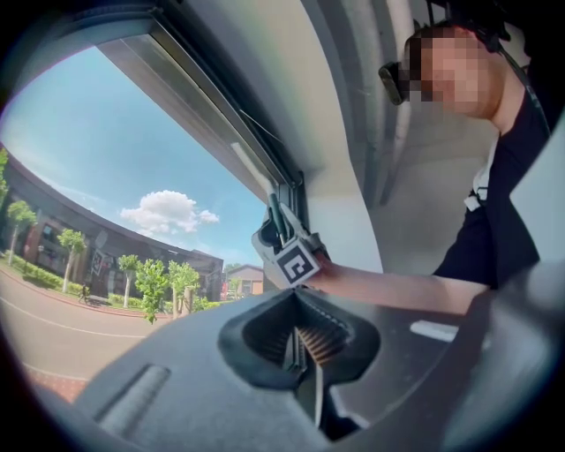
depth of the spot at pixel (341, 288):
20.9 cm.
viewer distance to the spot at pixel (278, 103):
37.1 cm.
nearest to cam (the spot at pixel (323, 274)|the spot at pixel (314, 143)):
The spot at pixel (323, 274).
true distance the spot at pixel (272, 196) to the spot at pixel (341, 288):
23.7 cm.
